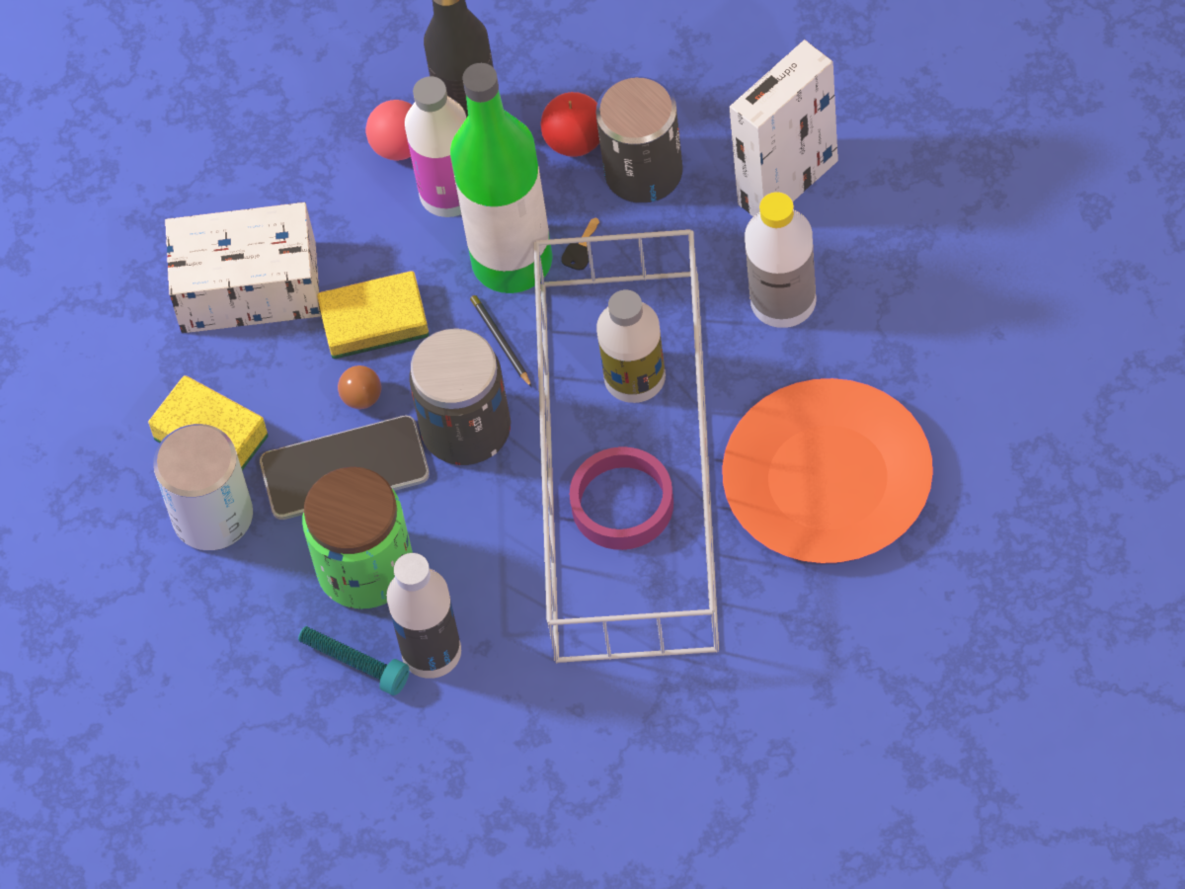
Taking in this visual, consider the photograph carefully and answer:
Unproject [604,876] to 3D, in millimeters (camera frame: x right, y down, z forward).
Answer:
(11, 371, 3743)

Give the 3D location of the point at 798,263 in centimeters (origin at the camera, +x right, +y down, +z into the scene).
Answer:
(18.5, -16.2, 390.7)

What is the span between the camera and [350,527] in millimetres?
3794

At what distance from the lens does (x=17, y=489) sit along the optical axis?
397.4 centimetres

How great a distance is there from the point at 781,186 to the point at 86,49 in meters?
0.70

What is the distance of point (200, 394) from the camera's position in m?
3.97

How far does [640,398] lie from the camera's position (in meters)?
3.96

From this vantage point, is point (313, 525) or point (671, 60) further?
point (671, 60)

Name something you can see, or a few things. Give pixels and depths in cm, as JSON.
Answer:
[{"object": "ball", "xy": [389, 129], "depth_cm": 407.1}]

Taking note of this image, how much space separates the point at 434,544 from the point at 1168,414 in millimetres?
670

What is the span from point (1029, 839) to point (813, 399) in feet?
1.53

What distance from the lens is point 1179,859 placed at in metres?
3.71

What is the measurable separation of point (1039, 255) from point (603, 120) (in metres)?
0.42

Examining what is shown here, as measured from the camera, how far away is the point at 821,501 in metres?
3.90

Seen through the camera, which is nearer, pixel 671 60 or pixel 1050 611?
pixel 1050 611

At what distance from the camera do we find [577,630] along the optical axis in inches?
151.96

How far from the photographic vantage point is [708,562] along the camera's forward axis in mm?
3795
